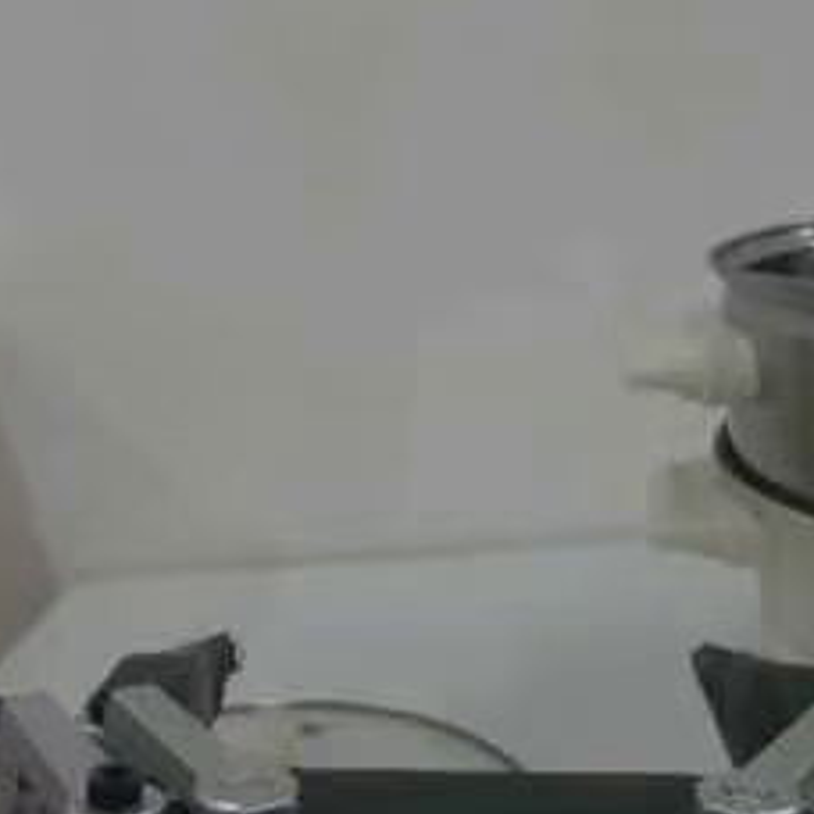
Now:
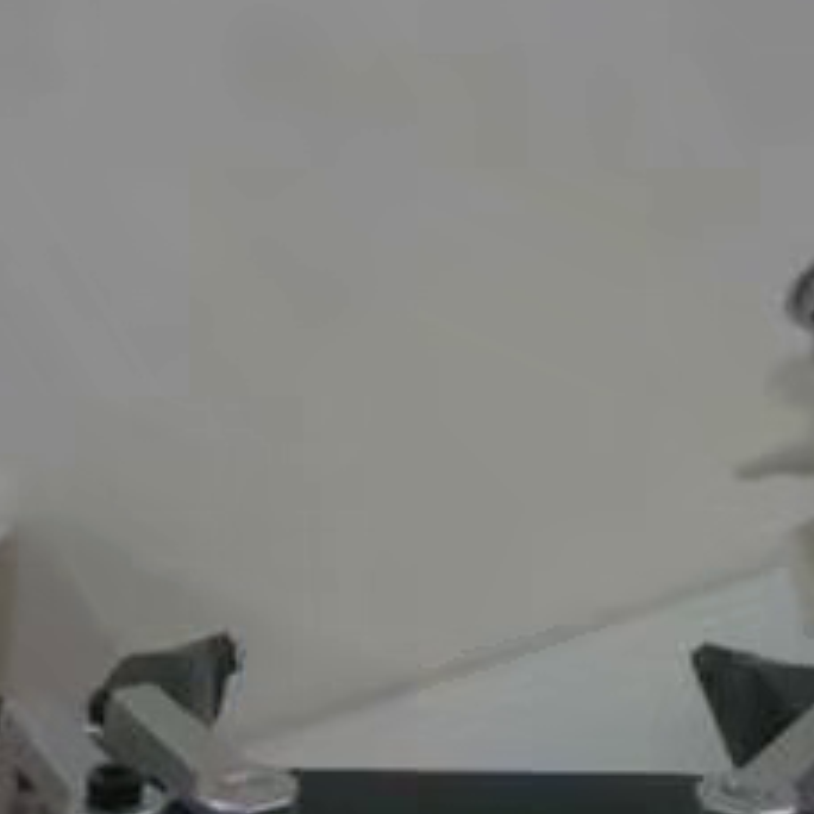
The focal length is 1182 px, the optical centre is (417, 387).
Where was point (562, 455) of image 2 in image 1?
[479, 380]
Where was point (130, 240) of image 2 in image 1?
[127, 69]
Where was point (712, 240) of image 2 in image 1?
[669, 218]
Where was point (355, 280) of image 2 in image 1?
[331, 164]
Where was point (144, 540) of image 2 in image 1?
[66, 359]
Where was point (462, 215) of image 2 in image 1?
[446, 131]
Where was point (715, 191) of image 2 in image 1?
[685, 172]
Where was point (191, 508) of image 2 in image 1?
[119, 340]
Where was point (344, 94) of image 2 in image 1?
out of view
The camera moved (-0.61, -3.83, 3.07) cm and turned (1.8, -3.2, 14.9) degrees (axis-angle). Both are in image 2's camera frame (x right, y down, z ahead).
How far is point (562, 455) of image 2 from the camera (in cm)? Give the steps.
Match in image 1: (479, 380)
Lens distortion: small
Without the rotation = (479, 380) rotated by (-1.8, 3.2, -14.9) degrees = (546, 392)
Shift in y = 392 - 455 = -63 px
Pixels from centre = 392 - 387 = 5 px
Depth = (focal length · move down - pixels from centre · move ahead) / shift = (1182 · (-3.83) - 5 · 3.07) / (-63) = (-4527.06 - 15.35) / (-63) = -4542.41 / (-63) = 72.1 cm
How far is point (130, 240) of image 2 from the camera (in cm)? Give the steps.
Match in image 1: (127, 69)
Lens distortion: small
Without the rotation = (127, 69) rotated by (-1.8, 3.2, -14.9) degrees = (132, 187)
Shift in y = 187 - 240 = -53 px
Pixels from centre = 187 - 387 = -200 px
Depth = (focal length · move down - pixels from centre · move ahead) / shift = (1182 · (-3.83) - (-200) · 3.07) / (-53) = (-4527.06 - (-614)) / (-53) = -3913.06 / (-53) = 73.8 cm
